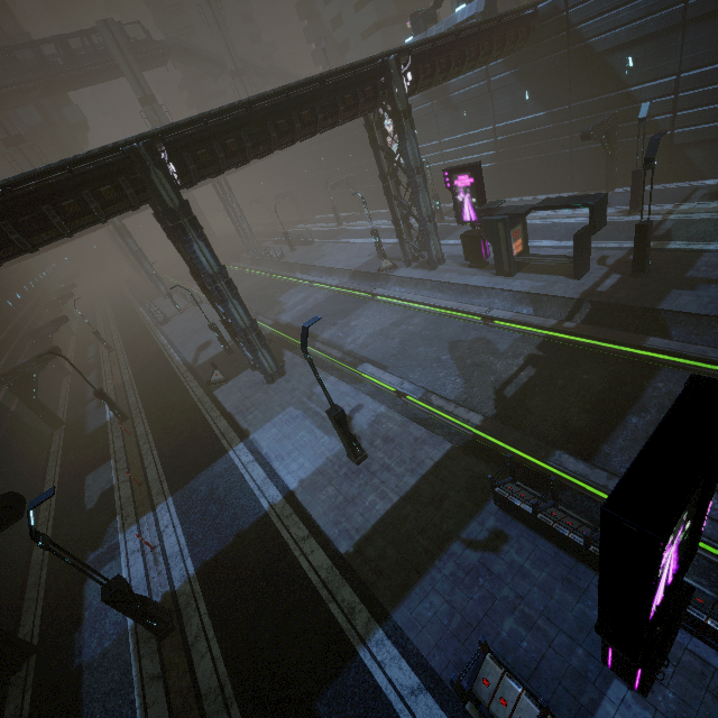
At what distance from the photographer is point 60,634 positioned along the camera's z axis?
11633mm

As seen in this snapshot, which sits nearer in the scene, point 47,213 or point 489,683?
point 489,683

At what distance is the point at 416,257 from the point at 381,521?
68.2 feet

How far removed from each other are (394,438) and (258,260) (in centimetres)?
4114

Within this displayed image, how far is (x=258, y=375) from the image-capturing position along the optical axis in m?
21.3

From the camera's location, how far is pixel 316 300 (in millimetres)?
31188

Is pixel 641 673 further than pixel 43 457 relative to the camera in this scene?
No

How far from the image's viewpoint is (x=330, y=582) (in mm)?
10008

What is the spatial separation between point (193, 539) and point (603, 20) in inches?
1365

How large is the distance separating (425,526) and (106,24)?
2597 inches

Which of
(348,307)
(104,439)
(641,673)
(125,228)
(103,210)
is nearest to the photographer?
(641,673)

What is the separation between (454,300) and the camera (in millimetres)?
22266

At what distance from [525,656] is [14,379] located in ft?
98.7

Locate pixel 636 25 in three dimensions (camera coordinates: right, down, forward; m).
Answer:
(15.83, -19.03, 20.47)

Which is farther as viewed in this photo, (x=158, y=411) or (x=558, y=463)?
(x=158, y=411)

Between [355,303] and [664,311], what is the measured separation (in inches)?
731

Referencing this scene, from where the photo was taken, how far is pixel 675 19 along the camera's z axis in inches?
759

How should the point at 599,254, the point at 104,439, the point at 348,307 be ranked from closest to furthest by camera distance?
1. the point at 599,254
2. the point at 104,439
3. the point at 348,307

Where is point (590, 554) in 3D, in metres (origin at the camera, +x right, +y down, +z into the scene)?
(5.16, 4.36, 8.00)

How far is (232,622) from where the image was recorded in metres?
10.1

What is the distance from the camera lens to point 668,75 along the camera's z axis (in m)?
21.0

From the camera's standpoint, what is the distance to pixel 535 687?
7.02 m

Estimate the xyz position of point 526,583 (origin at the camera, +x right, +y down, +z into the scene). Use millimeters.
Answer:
(3938, 5282, 8430)
